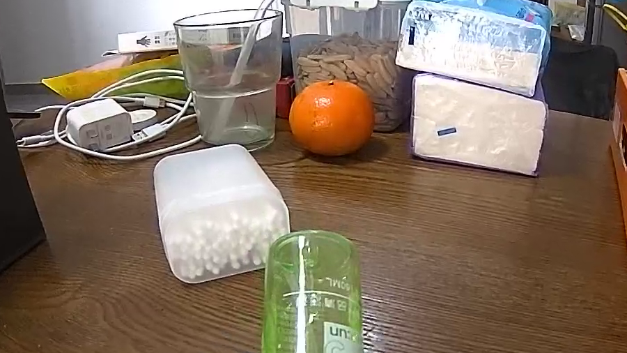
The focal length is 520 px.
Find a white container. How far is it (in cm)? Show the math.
Location: (221, 211)
Endpoints: (159, 225), (281, 197)
Size in the image = √((281 − 159)² + (225 − 197)²) = 125 px
Real size ≈ 6.4 cm
Depth = focal length × real size ÷ size in the image = 520 × 6.4 ÷ 125 = 26.6 cm
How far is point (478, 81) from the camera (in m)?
0.338
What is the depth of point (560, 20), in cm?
368.8
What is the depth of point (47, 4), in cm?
308.8
